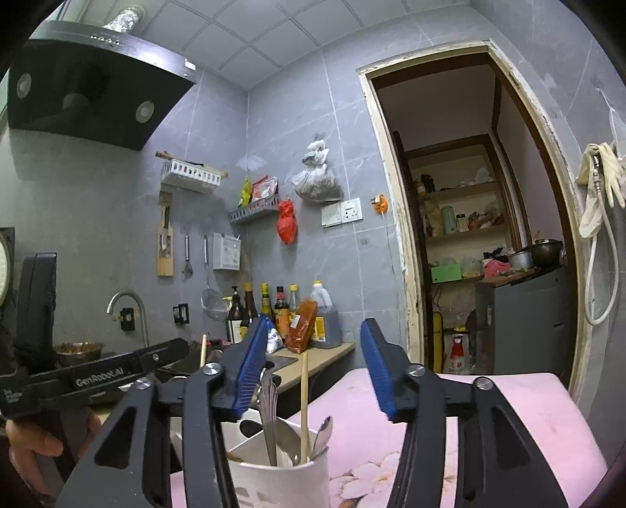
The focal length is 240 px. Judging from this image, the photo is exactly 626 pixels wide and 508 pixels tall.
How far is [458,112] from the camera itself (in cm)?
143.6

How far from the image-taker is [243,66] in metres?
1.101

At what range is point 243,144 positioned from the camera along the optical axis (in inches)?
50.19

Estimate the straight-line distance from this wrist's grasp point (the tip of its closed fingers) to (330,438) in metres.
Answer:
0.275

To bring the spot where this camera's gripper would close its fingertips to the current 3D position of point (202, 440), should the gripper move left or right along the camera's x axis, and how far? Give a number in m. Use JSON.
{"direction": "left", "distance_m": 0.033}

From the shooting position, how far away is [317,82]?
1.026 meters

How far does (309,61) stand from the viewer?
106.3 cm

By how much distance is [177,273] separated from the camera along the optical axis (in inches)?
34.21

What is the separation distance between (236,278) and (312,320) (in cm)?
47.1

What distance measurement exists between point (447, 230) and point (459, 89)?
1.191 m

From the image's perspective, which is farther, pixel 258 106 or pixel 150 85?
pixel 258 106

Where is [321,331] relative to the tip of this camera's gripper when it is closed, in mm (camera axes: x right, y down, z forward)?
(38, 218, 714)

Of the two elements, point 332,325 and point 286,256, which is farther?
point 286,256

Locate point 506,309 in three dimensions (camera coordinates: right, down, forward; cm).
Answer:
(91.0, 22.7, 82.9)

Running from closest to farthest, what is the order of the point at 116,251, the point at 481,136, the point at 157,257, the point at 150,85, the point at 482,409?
the point at 482,409 < the point at 150,85 < the point at 116,251 < the point at 157,257 < the point at 481,136

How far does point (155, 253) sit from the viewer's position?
0.793 metres

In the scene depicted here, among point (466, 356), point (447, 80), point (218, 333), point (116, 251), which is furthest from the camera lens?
point (466, 356)

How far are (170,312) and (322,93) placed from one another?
48.55 inches

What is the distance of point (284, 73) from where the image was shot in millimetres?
1162

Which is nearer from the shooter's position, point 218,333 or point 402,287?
point 402,287

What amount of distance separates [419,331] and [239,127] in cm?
142.5

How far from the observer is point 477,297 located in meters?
1.279

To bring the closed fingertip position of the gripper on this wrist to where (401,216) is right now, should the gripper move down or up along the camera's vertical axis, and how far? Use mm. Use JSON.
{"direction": "up", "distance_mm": 199}

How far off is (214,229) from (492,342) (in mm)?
1471

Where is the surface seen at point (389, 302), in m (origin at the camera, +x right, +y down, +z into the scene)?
(0.281, 0.148, 0.823)

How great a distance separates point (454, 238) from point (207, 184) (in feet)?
6.295

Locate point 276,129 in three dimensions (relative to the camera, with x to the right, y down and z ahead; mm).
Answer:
(-185, -711, 1158)
